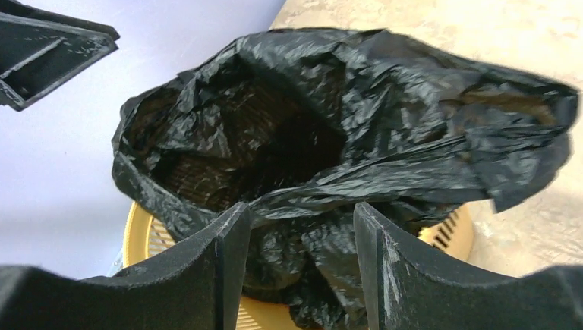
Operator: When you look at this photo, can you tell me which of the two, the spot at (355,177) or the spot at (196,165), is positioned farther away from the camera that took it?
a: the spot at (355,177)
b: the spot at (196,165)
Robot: b
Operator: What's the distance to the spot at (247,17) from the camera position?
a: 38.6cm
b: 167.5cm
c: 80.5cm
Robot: c
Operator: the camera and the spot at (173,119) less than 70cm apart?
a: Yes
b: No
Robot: a
